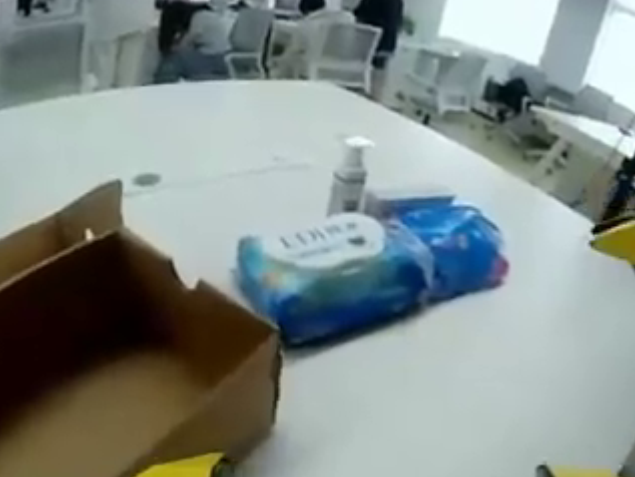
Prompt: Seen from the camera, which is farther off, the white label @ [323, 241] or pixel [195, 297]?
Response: The white label @ [323, 241]

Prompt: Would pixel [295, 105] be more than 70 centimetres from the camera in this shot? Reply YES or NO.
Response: YES

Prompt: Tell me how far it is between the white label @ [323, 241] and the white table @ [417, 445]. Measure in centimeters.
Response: 17.7 centimetres

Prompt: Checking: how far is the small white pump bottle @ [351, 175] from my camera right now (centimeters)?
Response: 42.6 centimetres

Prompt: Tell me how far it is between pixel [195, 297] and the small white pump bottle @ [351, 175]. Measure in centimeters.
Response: 22.8 centimetres

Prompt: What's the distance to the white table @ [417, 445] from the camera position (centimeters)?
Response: 26.4 centimetres

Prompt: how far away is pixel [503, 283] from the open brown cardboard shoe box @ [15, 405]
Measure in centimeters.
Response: 49.6 centimetres

